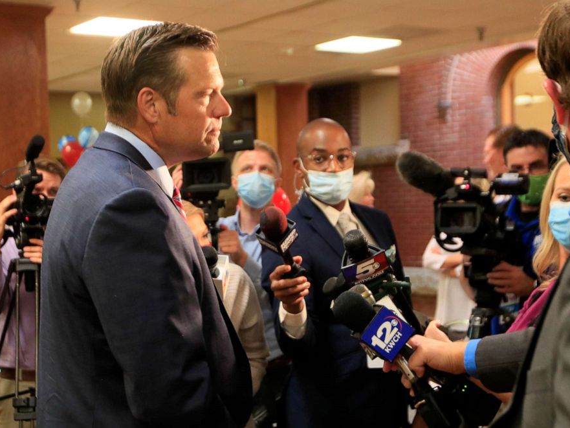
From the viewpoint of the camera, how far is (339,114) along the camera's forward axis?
38.7 ft

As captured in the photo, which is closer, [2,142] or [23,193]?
[23,193]

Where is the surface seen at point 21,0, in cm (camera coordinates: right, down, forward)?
(-197, -160, 562)

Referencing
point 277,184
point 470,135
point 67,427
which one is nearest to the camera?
point 67,427

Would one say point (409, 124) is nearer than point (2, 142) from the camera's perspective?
No

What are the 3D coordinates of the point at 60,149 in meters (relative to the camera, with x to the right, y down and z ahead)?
(-2.43, -0.70, 8.11)

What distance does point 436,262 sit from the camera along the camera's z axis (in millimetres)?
4465

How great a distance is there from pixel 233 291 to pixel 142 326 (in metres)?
1.46

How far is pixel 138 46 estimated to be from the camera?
1.64 metres

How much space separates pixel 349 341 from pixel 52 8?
170 inches

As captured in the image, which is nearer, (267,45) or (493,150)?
(493,150)

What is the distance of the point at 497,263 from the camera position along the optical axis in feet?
8.99

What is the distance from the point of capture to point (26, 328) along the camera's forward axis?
330cm

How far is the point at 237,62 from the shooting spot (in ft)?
29.4

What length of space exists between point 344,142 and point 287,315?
0.92 m

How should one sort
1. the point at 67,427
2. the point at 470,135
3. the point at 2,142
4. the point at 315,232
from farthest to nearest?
the point at 470,135, the point at 2,142, the point at 315,232, the point at 67,427

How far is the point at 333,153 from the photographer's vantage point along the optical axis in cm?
310

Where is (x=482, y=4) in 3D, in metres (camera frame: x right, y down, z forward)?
(1.68, -1.79, 6.38)

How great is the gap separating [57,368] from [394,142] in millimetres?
10052

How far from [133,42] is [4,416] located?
7.83 feet

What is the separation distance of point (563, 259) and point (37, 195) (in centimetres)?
202

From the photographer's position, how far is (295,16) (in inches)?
263

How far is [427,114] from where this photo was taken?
1075cm
